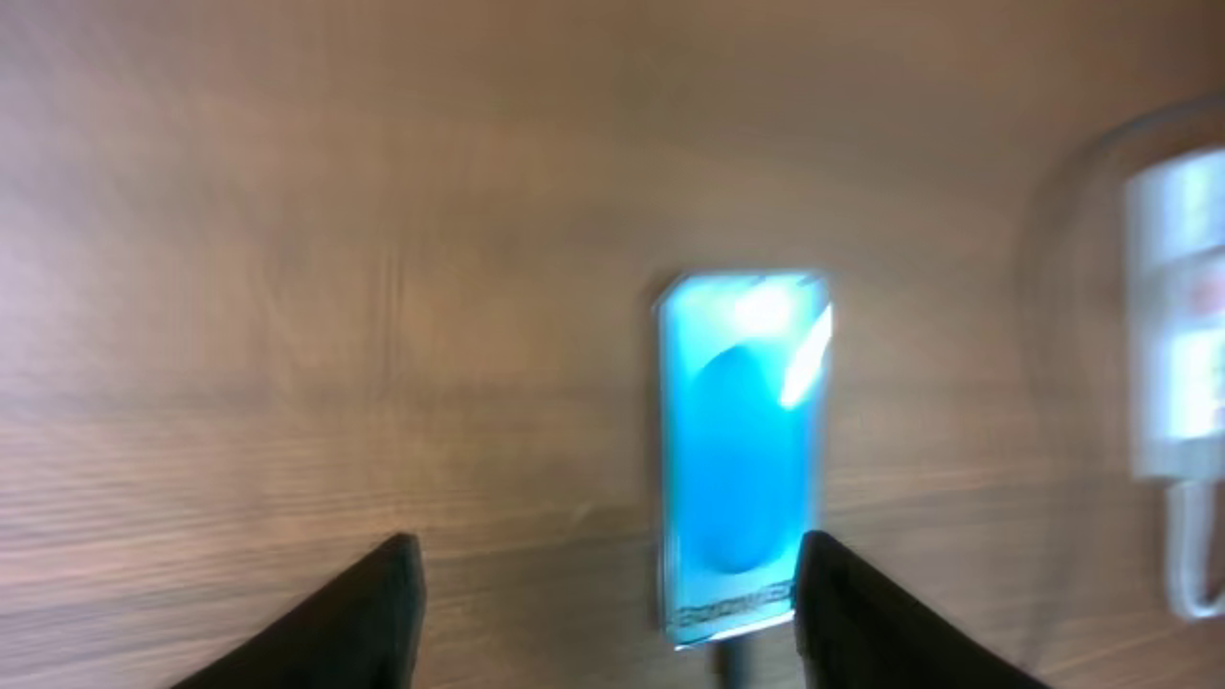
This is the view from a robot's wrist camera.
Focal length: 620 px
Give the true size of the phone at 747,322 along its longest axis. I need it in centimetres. 15.2
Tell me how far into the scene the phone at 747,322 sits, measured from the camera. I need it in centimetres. 25.2
